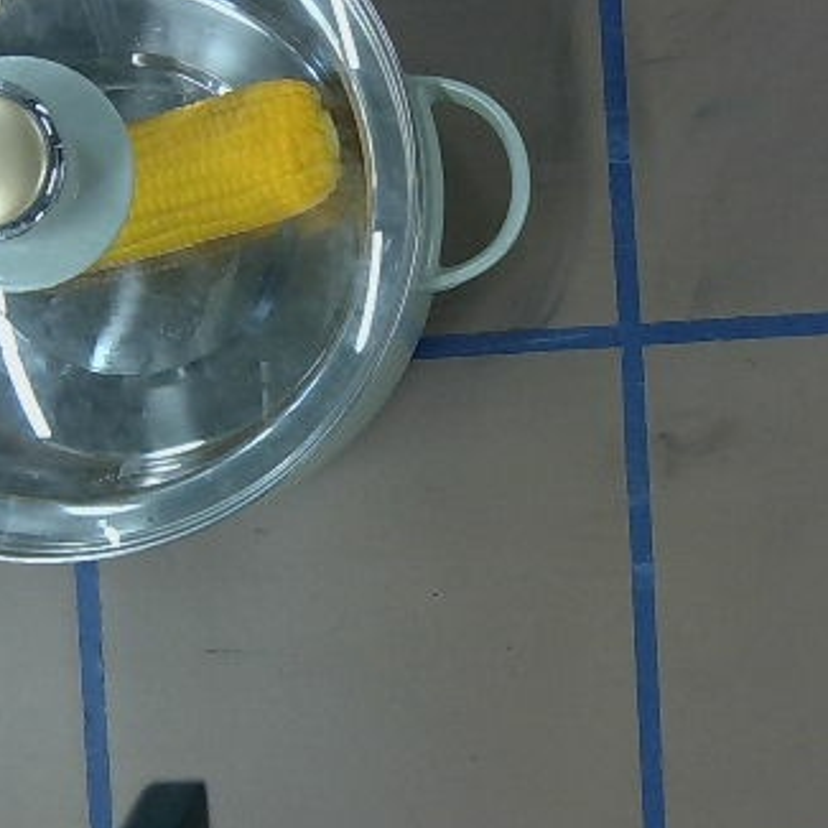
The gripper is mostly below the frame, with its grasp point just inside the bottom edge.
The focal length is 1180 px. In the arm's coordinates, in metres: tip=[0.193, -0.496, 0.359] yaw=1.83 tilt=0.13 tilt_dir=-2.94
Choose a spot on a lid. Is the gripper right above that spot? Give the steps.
Lid: at (16, 92)
Where the gripper would land: (497, 523)
Offset right in the image ~ -0.135 m
Offset up in the image ~ 0.139 m
Image right, in the arm's axes = (cos(yaw), sin(yaw)) = (cos(1.83), sin(1.83)) = (-0.256, 0.967)
Image up, in the arm's axes = (-sin(yaw), cos(yaw)) = (-0.967, -0.256)
Move = offset right * image right + offset up * image up = -0.135 * (-0.256, 0.967) + 0.139 * (-0.967, -0.256) = (-0.100, -0.166) m
Target = tip + move = (0.193, -0.496) + (-0.100, -0.166) = (0.093, -0.662) m
Distance to move = sqrt((-0.100)**2 + (-0.166)**2) = 0.194 m
Lined up (within 0.02 m)? 0.194 >= 0.02, so no
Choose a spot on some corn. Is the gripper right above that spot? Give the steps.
Corn: at (230, 164)
Where the gripper would land: (497, 523)
Offset right in the image ~ -0.096 m
Offset up in the image ~ 0.138 m
Image right, in the arm's axes = (cos(yaw), sin(yaw)) = (cos(1.83), sin(1.83)) = (-0.256, 0.967)
Image up, in the arm's axes = (-sin(yaw), cos(yaw)) = (-0.967, -0.256)
Move = offset right * image right + offset up * image up = -0.096 * (-0.256, 0.967) + 0.138 * (-0.967, -0.256) = (-0.109, -0.128) m
Target = tip + move = (0.193, -0.496) + (-0.109, -0.128) = (0.084, -0.624) m
Distance to move = sqrt((-0.109)**2 + (-0.128)**2) = 0.168 m
Lined up (within 0.02 m)? 0.168 >= 0.02, so no
